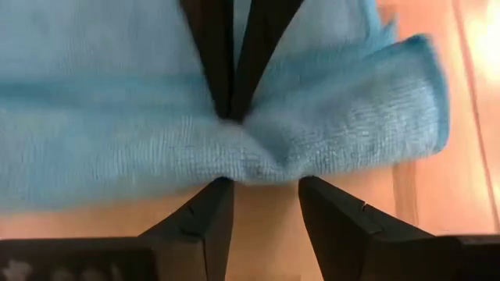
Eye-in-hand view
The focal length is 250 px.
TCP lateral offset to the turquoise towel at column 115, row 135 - 7.4 cm to the left.
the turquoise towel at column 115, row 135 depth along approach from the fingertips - 1.6 cm.
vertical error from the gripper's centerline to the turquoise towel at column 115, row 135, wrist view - 1.7 cm up.
